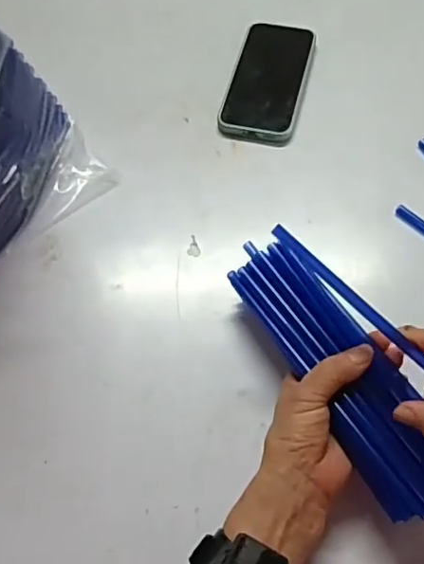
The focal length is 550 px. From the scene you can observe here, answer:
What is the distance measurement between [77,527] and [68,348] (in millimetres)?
140

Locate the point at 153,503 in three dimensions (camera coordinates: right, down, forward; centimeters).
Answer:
(-4.3, 16.4, 41.1)

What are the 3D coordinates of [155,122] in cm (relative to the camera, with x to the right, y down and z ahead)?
(-5.9, -16.7, 58.7)

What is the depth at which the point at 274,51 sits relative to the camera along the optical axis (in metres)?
0.602

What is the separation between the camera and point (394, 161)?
538 mm

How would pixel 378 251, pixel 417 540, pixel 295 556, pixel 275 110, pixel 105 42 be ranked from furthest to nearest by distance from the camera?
1. pixel 105 42
2. pixel 275 110
3. pixel 378 251
4. pixel 417 540
5. pixel 295 556

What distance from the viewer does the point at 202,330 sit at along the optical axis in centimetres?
46.9

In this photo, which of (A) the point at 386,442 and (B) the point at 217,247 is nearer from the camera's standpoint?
(A) the point at 386,442

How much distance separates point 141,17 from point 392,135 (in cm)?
33.4

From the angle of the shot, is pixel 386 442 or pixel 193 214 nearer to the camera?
pixel 386 442

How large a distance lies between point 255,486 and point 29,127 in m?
0.373

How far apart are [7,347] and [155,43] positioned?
1.270 ft

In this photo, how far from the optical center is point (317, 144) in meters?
0.553

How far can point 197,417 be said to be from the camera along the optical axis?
0.440 m

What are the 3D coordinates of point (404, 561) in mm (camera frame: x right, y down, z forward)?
(136, 198, 384)

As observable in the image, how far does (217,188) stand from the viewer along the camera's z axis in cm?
54.2

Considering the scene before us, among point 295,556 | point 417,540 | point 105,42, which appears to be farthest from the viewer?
point 105,42

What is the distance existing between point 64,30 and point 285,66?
0.865 feet

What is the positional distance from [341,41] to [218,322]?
370 mm

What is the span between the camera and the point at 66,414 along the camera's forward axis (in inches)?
17.55

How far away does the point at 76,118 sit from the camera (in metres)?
0.582

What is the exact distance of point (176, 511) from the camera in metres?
0.408

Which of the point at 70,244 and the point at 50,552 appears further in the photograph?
the point at 70,244
